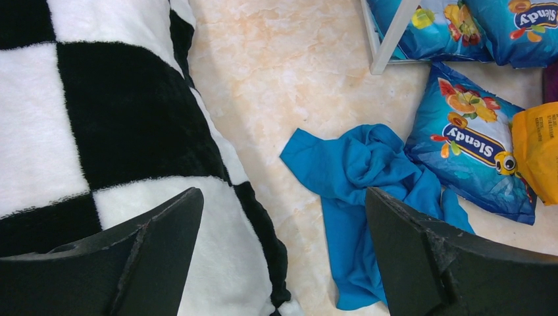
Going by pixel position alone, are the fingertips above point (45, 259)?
yes
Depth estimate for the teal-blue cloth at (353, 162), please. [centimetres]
37.0
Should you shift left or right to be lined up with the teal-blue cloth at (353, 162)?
right
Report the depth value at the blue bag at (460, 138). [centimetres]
37.6
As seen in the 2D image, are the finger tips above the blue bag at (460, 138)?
no
